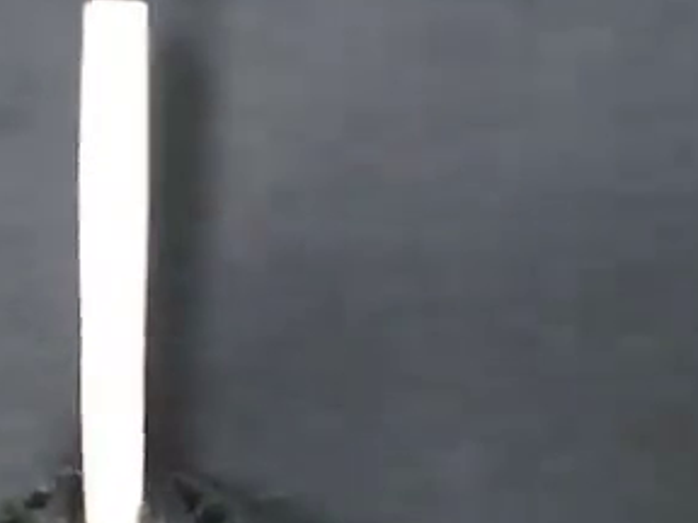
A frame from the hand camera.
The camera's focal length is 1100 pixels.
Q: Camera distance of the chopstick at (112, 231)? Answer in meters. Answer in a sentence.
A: It's 0.107 metres away.
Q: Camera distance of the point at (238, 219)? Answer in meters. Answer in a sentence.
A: It's 0.111 metres away.
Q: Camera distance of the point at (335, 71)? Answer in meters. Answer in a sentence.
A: It's 0.106 metres away.
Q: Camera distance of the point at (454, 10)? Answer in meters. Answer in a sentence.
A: It's 0.106 metres away.
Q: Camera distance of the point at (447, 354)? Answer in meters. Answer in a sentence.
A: It's 0.118 metres away.
